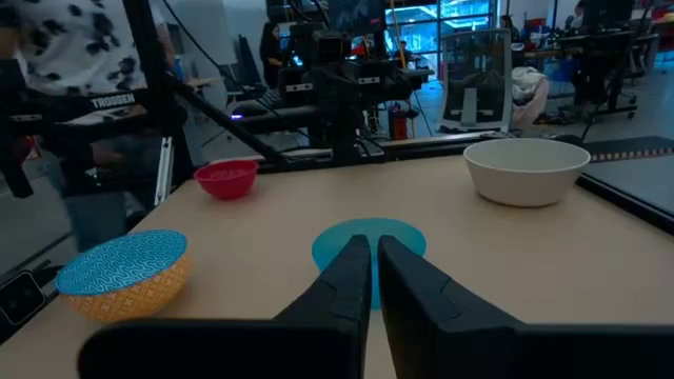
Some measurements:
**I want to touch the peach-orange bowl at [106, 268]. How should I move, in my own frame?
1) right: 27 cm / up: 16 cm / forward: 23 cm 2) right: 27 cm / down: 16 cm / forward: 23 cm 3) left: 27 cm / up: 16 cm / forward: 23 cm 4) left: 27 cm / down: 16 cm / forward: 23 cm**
4

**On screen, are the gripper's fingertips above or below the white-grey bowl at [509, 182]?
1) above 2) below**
2

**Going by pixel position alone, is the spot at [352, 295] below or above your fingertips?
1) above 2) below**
2

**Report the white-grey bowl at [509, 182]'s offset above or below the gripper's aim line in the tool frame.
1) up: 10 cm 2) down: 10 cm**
2

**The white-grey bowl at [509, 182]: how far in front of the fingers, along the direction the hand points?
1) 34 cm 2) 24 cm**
1

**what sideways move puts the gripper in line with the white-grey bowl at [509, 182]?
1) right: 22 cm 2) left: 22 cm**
1

